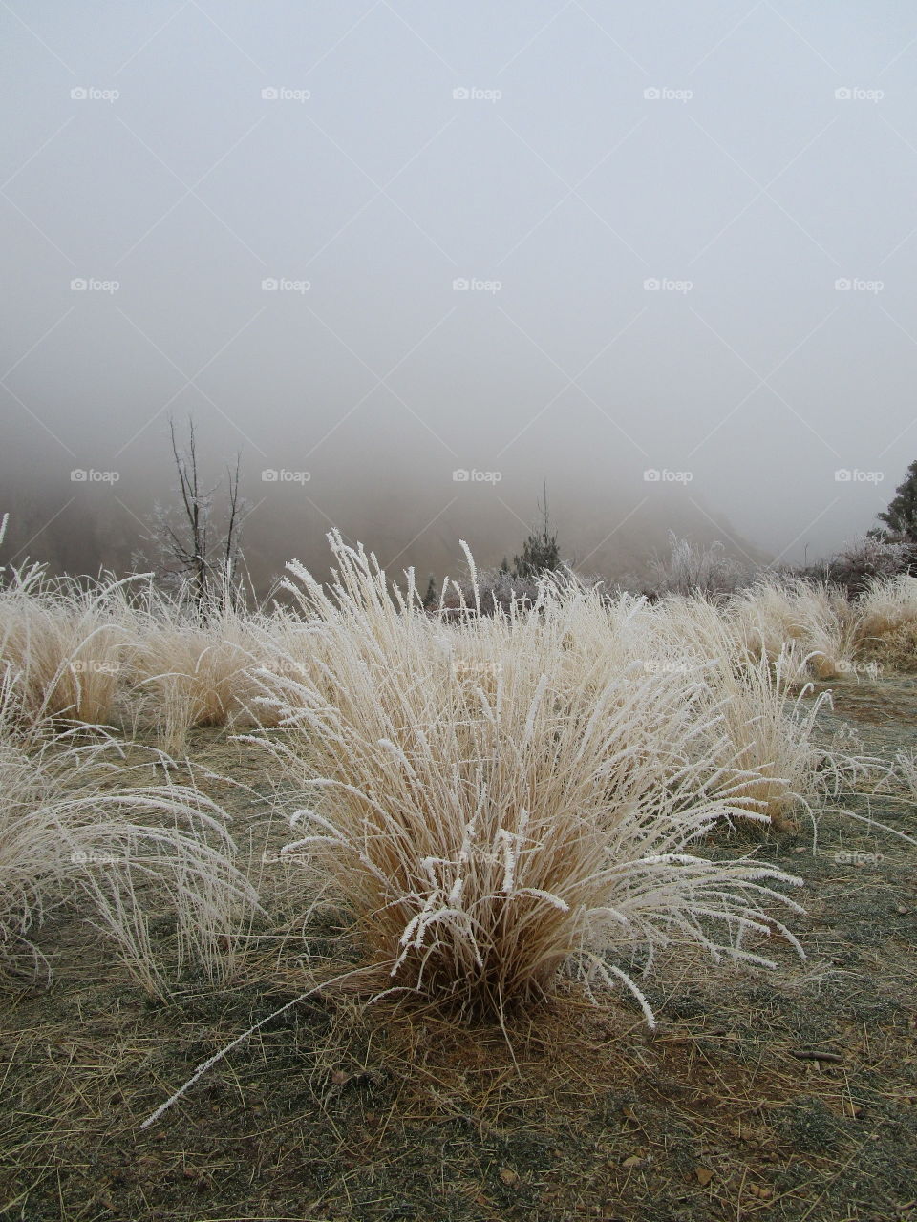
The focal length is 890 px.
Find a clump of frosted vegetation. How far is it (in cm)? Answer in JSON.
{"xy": [510, 794], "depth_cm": 144.6}
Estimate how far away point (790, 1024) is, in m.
1.46
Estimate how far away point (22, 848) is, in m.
1.74
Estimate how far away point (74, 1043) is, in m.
1.38
